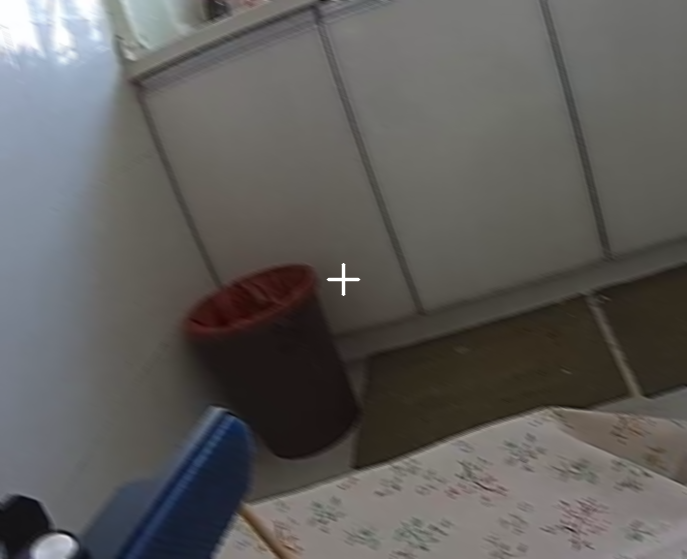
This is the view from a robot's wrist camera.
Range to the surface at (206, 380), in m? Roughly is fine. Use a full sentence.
The image puts the surface at (206, 380) at a depth of 1.22 m.
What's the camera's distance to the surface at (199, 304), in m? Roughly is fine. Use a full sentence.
In camera coordinates, the surface at (199, 304) has a depth of 1.23 m.
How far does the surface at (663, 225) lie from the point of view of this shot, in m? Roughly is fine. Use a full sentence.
The image puts the surface at (663, 225) at a depth of 1.17 m.
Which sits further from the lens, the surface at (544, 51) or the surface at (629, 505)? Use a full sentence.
For the surface at (629, 505) versus the surface at (544, 51), the deeper object is the surface at (544, 51).
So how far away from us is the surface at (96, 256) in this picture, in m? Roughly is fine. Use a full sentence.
Measured from the camera, the surface at (96, 256) is 0.99 m away.
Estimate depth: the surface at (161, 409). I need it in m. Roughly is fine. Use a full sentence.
The image puts the surface at (161, 409) at a depth of 1.05 m.
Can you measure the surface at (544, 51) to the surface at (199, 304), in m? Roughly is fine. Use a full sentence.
distance from the surface at (544, 51) to the surface at (199, 304) is roughly 0.81 m
